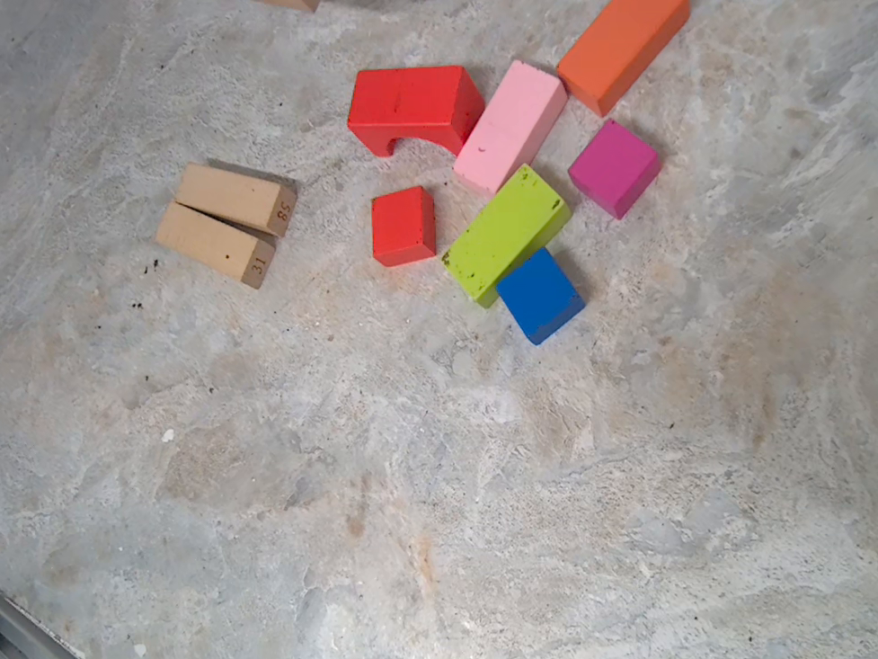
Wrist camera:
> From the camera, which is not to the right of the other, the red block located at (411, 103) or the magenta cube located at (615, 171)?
The red block.
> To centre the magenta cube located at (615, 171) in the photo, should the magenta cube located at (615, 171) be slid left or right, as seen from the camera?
Left.
